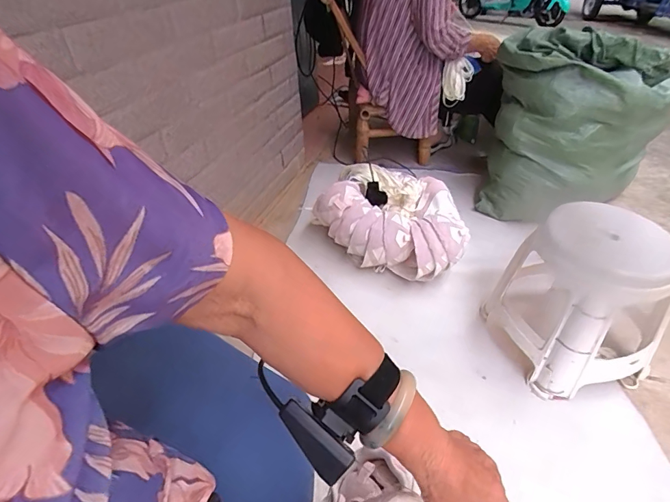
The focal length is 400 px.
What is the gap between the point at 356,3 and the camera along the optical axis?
248.0cm

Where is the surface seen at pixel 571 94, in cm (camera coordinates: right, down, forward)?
(62.4, -41.3, 100.7)

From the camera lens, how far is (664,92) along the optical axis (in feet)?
3.74

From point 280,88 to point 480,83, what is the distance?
69.3 cm

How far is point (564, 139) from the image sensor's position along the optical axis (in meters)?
1.06

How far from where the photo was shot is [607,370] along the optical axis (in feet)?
2.44

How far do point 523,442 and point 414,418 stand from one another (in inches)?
22.48

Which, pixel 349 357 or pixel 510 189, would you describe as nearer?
pixel 349 357

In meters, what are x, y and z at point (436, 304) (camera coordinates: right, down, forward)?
(0.261, 0.137, 1.005)

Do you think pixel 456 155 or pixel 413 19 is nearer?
pixel 413 19

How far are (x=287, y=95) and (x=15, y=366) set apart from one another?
48.61 inches

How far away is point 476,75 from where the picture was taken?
4.485 ft

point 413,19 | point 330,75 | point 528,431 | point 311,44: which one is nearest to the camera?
point 528,431

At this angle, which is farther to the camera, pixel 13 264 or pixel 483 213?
pixel 483 213

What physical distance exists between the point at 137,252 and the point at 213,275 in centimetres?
5.0

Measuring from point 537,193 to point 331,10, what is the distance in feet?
2.78

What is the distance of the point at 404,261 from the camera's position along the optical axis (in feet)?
3.47

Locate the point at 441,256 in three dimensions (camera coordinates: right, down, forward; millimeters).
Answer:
(264, 14, 969)

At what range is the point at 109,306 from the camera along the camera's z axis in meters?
0.20

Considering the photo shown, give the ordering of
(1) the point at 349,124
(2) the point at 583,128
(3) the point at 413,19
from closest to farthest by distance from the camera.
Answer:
1. (2) the point at 583,128
2. (3) the point at 413,19
3. (1) the point at 349,124

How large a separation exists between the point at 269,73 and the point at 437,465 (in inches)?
43.26

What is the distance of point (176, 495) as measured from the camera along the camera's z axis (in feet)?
0.97

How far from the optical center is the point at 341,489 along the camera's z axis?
1.611 feet
